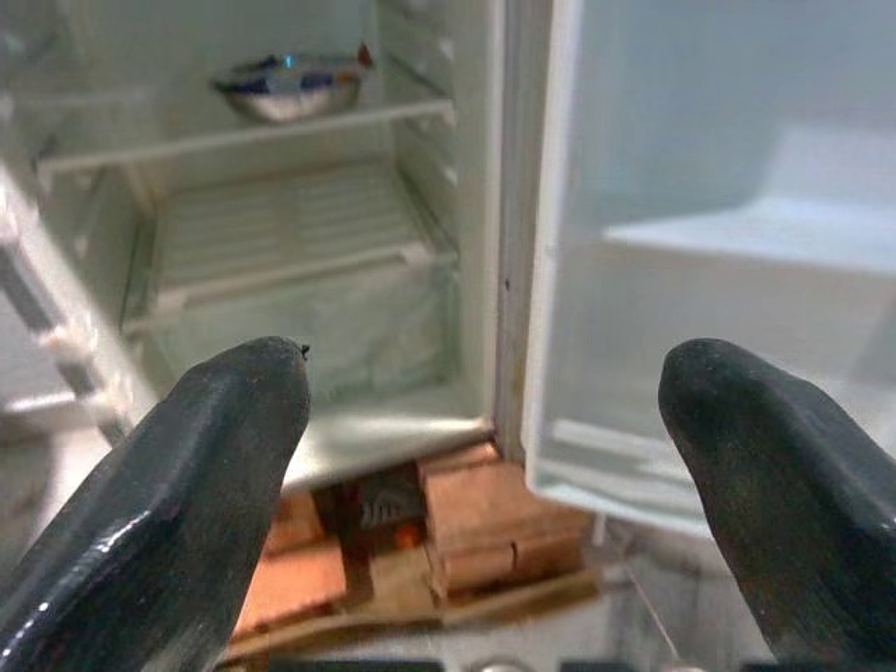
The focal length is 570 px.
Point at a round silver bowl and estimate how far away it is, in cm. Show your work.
Location: (287, 84)
Edges: (222, 96), (363, 79)
Span in the image = √((363 − 222)² + (96 − 79)²) = 142 px
Physical span ≈ 13.3 cm
Depth = focal length × physical span ÷ span in the image = 570 × 13.3 ÷ 142 = 53.4 cm
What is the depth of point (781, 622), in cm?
7.3
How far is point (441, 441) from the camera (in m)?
0.785
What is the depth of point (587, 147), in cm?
40.6
